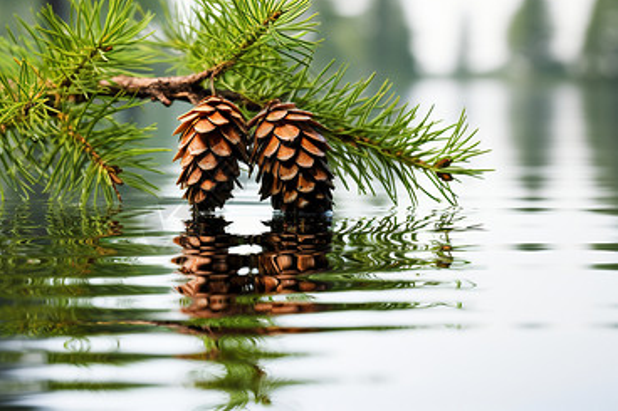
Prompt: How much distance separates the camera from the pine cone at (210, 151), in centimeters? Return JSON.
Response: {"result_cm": 54.8}

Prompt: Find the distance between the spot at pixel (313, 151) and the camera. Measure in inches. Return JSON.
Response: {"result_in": 21.5}

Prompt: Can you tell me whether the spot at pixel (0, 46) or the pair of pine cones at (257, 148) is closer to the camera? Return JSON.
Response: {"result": "pair of pine cones at (257, 148)"}

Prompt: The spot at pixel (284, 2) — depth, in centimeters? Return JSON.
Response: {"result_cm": 54.7}

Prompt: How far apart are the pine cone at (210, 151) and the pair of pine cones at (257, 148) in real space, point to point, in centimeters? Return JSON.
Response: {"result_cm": 2.4}

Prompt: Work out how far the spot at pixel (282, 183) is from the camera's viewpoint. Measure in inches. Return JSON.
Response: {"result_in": 21.6}

